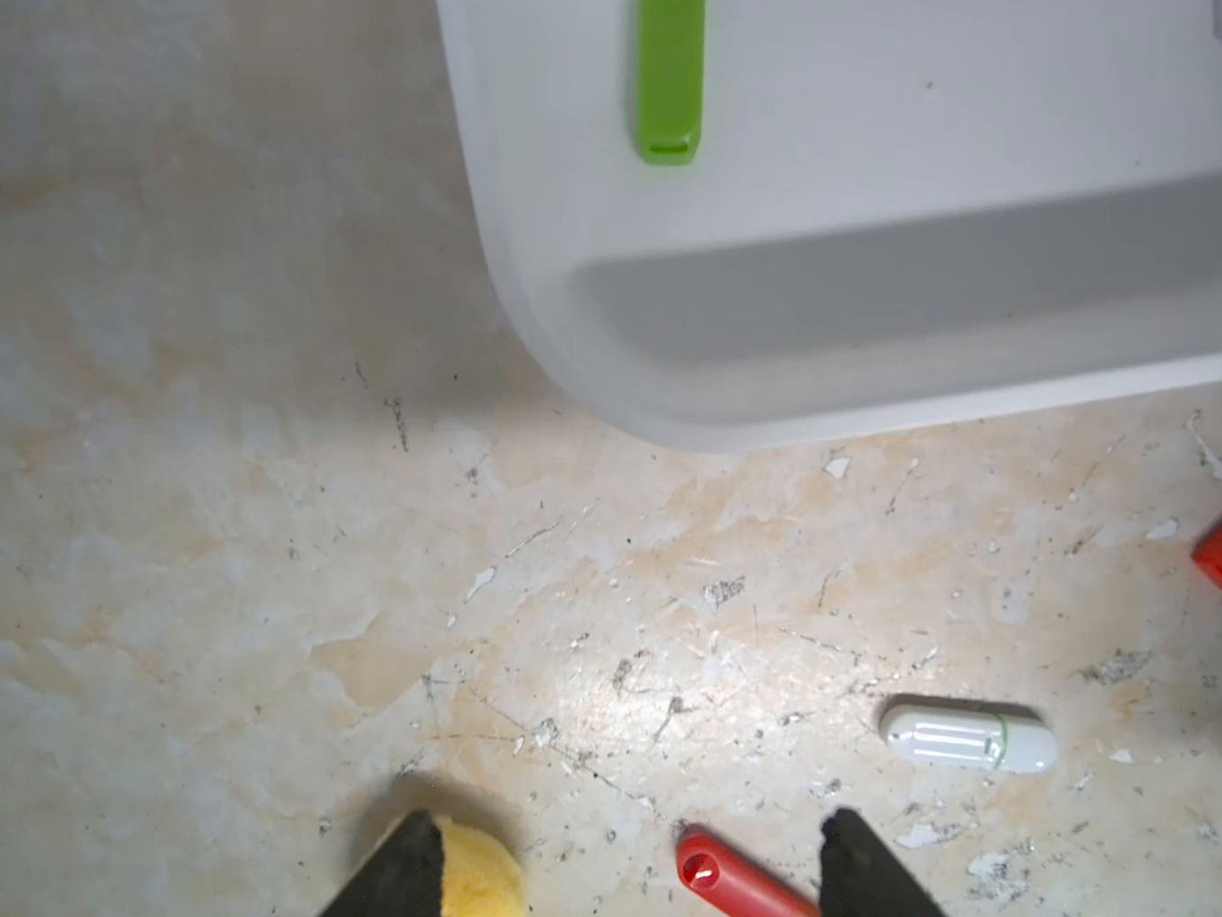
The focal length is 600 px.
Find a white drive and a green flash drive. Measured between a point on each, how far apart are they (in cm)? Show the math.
White drive: at (968, 734), depth ≈ 20.0 cm
Green flash drive: at (671, 60), depth ≈ 16.2 cm
Offset across the image ≈ 21.0 cm
Depth offset = 20.0 − 16.2 = 3.8 cm
Distance = √(offset across the image² + depth offset²) = √(21.0² + 3.8²) = 21.3 cm
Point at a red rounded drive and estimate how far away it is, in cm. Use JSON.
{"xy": [748, 897], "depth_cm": 21.0}
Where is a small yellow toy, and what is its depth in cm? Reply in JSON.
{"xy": [478, 897], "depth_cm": 19.0}
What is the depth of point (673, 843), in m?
0.215
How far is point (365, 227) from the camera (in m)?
0.182
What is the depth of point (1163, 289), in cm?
18.1
